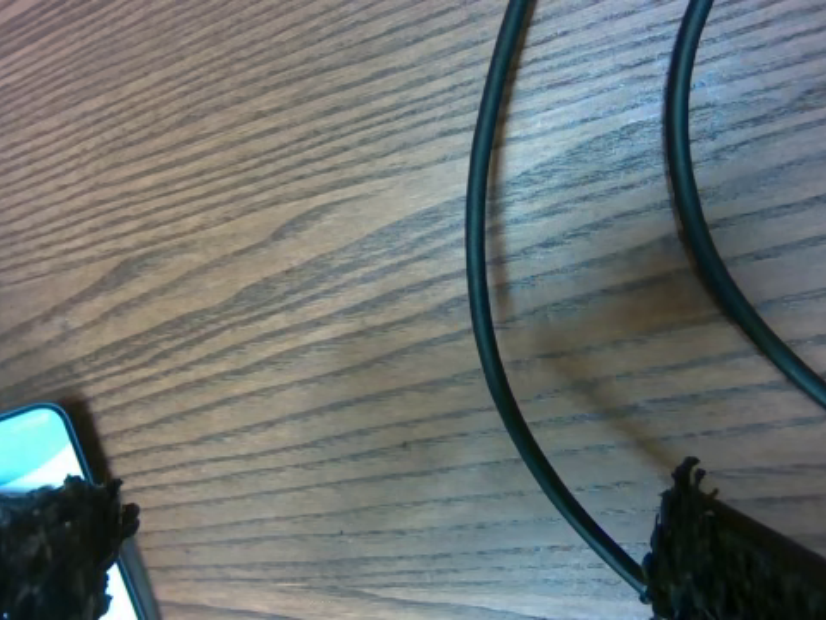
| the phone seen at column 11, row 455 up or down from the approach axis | down |
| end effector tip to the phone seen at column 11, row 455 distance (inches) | 6.9 |
